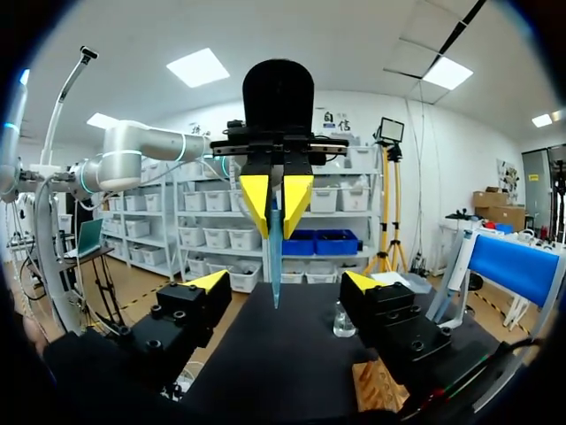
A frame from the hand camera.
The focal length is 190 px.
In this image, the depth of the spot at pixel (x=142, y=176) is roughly 7.3 ft.
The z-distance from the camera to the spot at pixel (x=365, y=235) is 7.4 ft.
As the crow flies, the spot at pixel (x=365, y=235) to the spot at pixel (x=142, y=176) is 11.0 ft.
